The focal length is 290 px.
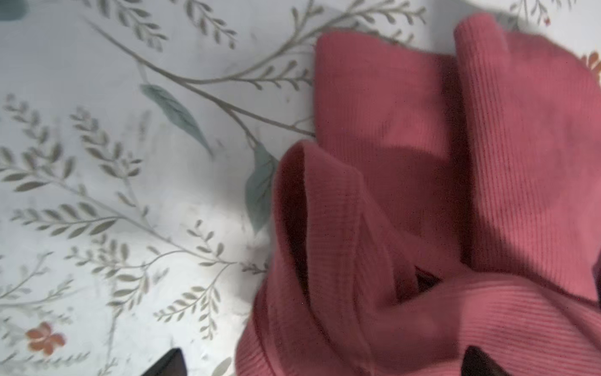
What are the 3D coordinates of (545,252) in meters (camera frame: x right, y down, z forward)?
(0.099, 0.024, 0.107)

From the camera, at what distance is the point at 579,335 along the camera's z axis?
8.8 centimetres

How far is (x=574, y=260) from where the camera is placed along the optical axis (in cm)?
10.6

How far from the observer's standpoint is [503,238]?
0.112 metres

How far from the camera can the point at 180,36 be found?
0.135 metres

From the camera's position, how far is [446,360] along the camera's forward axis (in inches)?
3.53

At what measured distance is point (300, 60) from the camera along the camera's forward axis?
0.139m

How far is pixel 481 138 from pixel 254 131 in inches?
3.94

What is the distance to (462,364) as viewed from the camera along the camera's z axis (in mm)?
87

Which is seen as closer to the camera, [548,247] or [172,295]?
[548,247]

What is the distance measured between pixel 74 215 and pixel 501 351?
0.179 meters

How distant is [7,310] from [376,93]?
0.614 feet

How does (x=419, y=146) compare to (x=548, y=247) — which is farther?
(x=419, y=146)

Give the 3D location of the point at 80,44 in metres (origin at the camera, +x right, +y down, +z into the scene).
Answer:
(-0.093, -0.057, 0.132)

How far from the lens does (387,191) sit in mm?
135

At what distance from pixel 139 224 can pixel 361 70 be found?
0.121 m

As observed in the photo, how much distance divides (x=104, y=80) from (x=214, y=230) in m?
0.077

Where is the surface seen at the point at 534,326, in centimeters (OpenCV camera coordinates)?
(8.0, 4.4, 9.0)

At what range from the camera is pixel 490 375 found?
0.072 m

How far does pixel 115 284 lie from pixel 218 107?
0.293 ft
